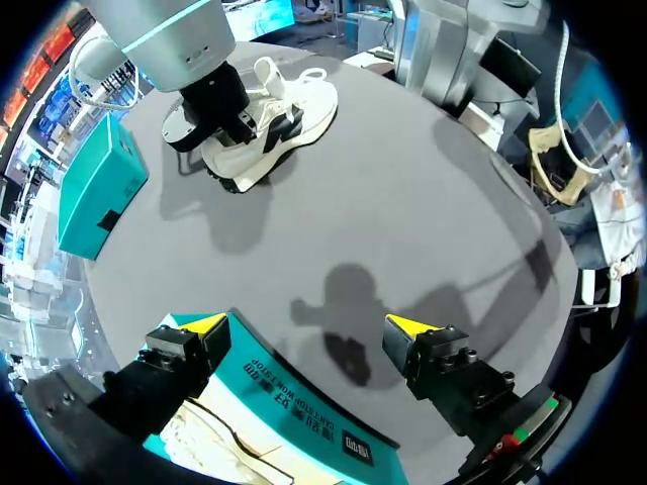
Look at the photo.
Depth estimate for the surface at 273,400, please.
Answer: approx. 17.5 cm
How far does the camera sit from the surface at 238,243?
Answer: approx. 32.6 cm
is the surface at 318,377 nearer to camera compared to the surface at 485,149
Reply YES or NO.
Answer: YES
